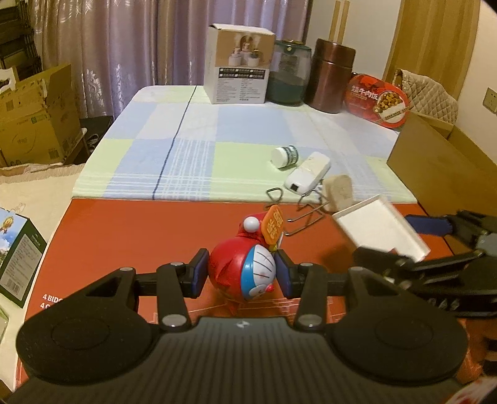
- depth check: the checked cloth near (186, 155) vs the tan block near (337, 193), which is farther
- The checked cloth.
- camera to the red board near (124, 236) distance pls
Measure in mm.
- Roughly 238 mm.
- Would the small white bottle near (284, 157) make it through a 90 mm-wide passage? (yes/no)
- Yes.
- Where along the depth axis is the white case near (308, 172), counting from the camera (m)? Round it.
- Roughly 0.33 m.
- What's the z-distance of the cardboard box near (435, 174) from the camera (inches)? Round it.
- Roughly 12 in.
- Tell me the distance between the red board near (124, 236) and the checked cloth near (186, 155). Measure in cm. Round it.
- Roughly 17 cm.
